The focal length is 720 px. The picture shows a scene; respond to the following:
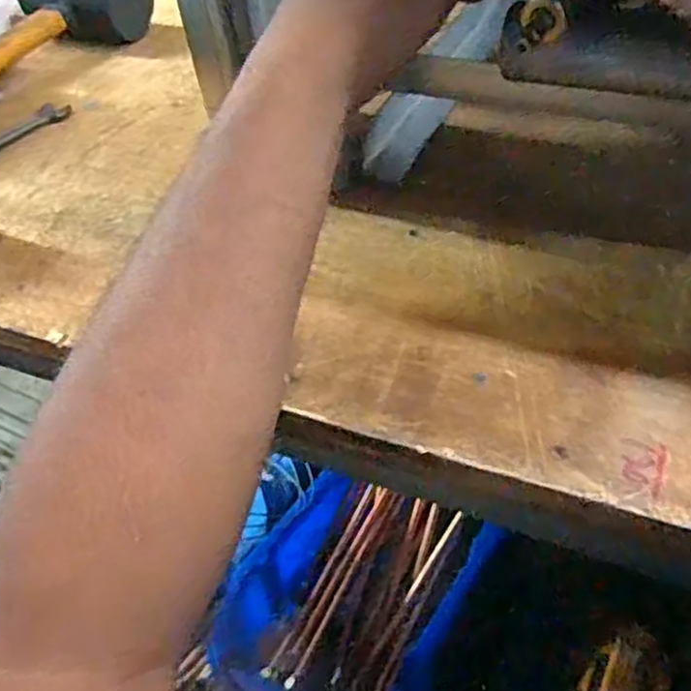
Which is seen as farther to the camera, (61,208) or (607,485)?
(61,208)

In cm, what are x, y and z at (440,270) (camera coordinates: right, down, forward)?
(4.7, -3.7, 34.6)

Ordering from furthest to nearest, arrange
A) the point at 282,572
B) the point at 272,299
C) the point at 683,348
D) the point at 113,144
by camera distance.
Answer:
the point at 282,572, the point at 113,144, the point at 683,348, the point at 272,299

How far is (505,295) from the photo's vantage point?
32.9cm

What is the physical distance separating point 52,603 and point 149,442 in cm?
5.5

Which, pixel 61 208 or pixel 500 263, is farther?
pixel 61 208

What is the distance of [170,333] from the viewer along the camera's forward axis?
0.247 m

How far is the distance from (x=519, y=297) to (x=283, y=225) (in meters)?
0.122

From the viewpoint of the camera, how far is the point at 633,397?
278 millimetres

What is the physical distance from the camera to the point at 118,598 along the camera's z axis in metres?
0.235

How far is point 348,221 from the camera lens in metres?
0.381

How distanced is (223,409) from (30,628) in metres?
0.088

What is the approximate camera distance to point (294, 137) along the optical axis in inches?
10.47

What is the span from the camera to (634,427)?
0.268 meters

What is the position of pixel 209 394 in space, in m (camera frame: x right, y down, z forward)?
(-0.047, 0.017, 0.252)

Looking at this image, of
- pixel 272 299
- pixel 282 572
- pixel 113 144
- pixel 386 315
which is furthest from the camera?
pixel 282 572

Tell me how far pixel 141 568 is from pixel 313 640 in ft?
1.771

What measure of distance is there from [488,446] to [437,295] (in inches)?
3.57

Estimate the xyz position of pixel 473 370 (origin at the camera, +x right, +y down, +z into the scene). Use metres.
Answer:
(0.054, 0.010, 0.297)

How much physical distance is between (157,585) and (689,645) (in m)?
0.573

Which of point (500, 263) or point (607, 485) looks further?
point (500, 263)

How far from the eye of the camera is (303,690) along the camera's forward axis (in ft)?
2.323

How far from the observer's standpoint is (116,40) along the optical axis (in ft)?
1.887
